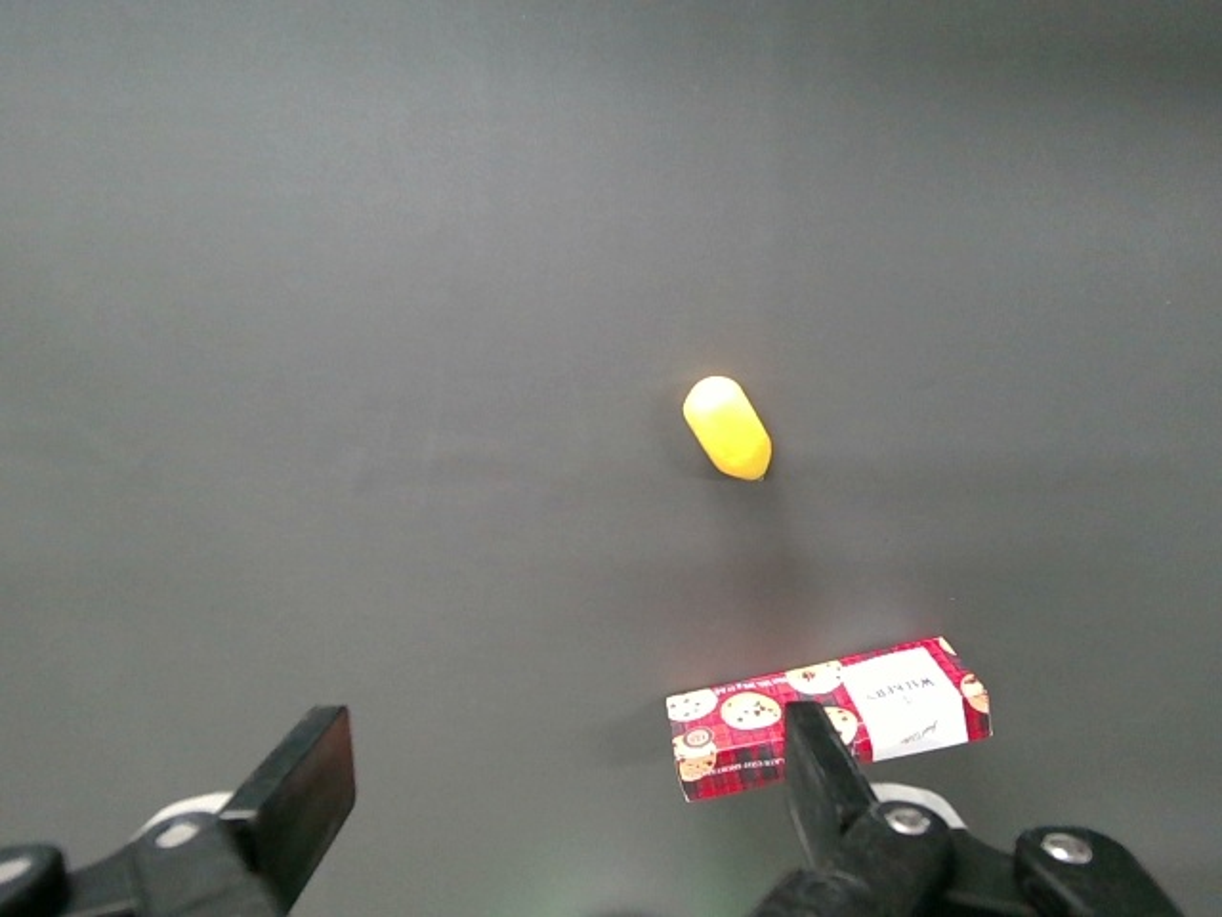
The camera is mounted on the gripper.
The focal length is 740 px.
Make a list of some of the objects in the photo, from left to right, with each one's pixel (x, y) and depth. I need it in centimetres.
1. yellow plastic capsule: [718, 413], 53.8 cm
2. red patterned box: [909, 698], 56.1 cm

